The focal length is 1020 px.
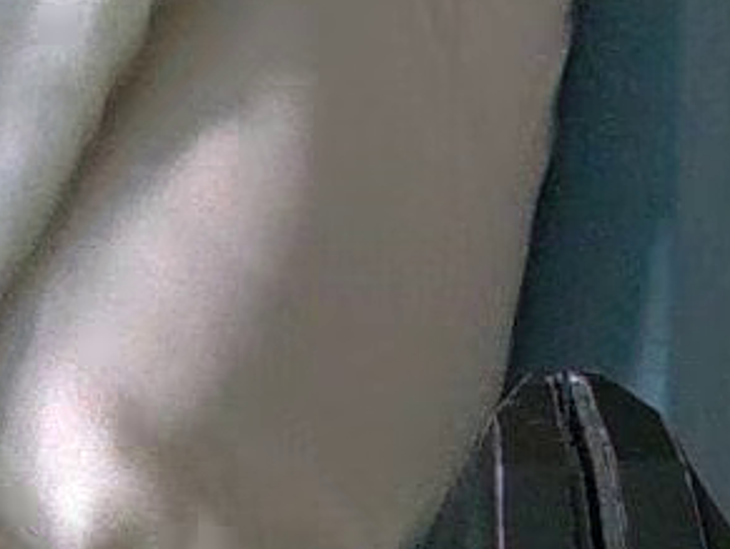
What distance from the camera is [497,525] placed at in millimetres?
79

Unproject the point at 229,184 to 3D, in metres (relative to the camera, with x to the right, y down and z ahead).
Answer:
(-0.028, -0.019, 0.221)

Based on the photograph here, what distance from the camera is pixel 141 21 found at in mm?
205

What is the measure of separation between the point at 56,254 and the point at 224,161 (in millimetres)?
39

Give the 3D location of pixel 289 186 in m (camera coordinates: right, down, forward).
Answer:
(-0.017, -0.019, 0.230)

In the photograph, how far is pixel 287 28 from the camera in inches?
9.13

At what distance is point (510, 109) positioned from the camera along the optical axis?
0.980 feet

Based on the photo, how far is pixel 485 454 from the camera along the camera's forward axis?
0.09 m

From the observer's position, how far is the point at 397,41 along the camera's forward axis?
0.860 feet

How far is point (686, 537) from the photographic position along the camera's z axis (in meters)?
0.08

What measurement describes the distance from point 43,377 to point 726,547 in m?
0.14

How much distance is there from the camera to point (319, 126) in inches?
9.35

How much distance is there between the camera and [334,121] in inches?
9.54

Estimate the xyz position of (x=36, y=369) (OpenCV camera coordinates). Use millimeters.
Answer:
(-58, 17, 190)
